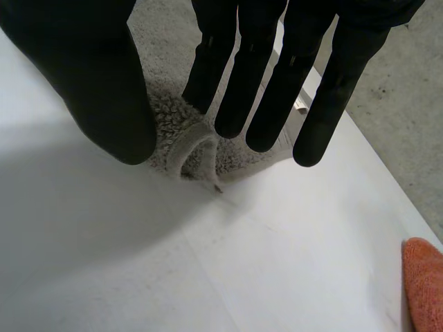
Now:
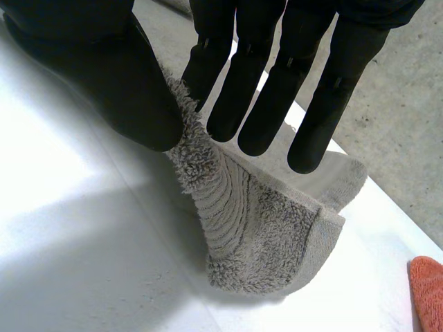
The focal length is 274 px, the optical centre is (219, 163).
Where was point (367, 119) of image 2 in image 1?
[384, 90]
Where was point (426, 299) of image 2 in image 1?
[417, 281]
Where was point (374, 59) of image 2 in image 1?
[406, 24]
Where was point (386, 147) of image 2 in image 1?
[398, 123]
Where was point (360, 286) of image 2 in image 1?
[359, 265]
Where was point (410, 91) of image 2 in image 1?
[437, 65]
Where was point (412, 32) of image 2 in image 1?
out of view
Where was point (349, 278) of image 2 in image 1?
[350, 257]
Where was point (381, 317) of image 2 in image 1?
[374, 296]
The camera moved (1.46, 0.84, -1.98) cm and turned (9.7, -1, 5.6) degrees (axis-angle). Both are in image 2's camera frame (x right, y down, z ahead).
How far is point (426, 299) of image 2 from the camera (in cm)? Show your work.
Match in image 1: (417, 281)
Lens distortion: small
Corrected for the turn = (417, 281) rotated by (-9.7, 1, -5.6) degrees = (457, 320)
Disparity in x = 457 − 426 = 31 px
Pixels from centre = 457 − 219 = 238 px
Depth = (focal length × move right − pixels from centre × move ahead) ÷ disparity = (274 × 1.46 − 238 × (-1.98)) ÷ 31 = (400.04 − (-471.24)) ÷ 31 = 871.28 ÷ 31 = 28.1 cm
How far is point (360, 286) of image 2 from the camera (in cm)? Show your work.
Match in image 1: (359, 265)
Lens distortion: small
Corrected for the turn = (359, 265) rotated by (-9.7, 1, -5.6) degrees = (389, 307)
Disparity in x = 389 − 360 = 29 px
Pixels from centre = 389 − 219 = 170 px
Depth = (focal length × move right − pixels from centre × move ahead) ÷ disparity = (274 × 1.46 − 170 × (-1.98)) ÷ 29 = (400.04 − (-336.6)) ÷ 29 = 736.64 ÷ 29 = 25.4 cm
